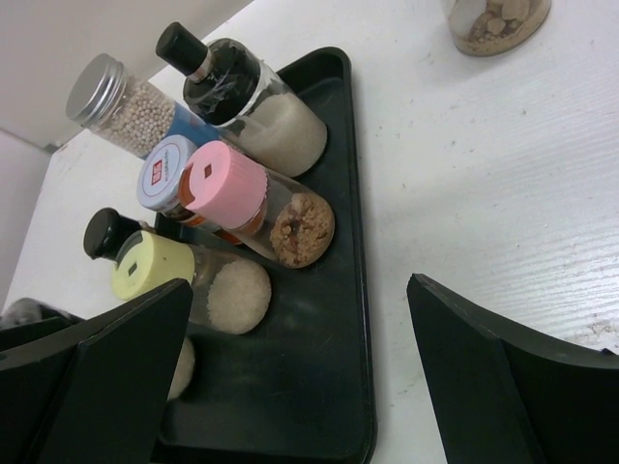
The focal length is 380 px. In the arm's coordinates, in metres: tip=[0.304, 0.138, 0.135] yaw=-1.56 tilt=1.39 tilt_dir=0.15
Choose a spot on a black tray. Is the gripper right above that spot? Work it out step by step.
Black tray: pixel (282, 391)
Going straight down, the gripper lands at: (413, 335)
Error right in the picture: about -0.102 m
Error up in the picture: about -0.027 m
Picture right, in the arm's axes = (cos(yaw), sin(yaw)) = (cos(-1.56), sin(-1.56)) = (0.011, -1.000)
Picture up, in the arm's axes = (-sin(yaw), cos(yaw)) = (1.000, 0.011)
Move = error right * picture right + error up * picture up = -0.102 * (0.011, -1.000) + (-0.027) * (1.000, 0.011) = (-0.028, 0.102) m
Goal = tip + move = (0.304, 0.138) + (-0.028, 0.102) = (0.276, 0.240) m
Distance to move = sqrt((-0.028)^2 + 0.102^2) = 0.106 m
Lined up (within 0.02 m)? 0.106 >= 0.02, so no
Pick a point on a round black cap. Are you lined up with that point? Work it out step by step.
Round black cap: pixel (181, 48)
Going straight down, the gripper lands at: (413, 335)
Error right in the picture: about -0.073 m
Error up in the picture: about 0.165 m
Picture right, in the arm's axes = (cos(yaw), sin(yaw)) = (cos(-1.56), sin(-1.56)) = (0.011, -1.000)
Picture up, in the arm's axes = (-sin(yaw), cos(yaw)) = (1.000, 0.011)
Move = error right * picture right + error up * picture up = -0.073 * (0.011, -1.000) + 0.165 * (1.000, 0.011) = (0.164, 0.075) m
Goal = tip + move = (0.304, 0.138) + (0.164, 0.075) = (0.468, 0.213) m
Distance to move = sqrt(0.164^2 + 0.075^2) = 0.180 m
Lined up (within 0.02 m)? 0.180 >= 0.02, so no
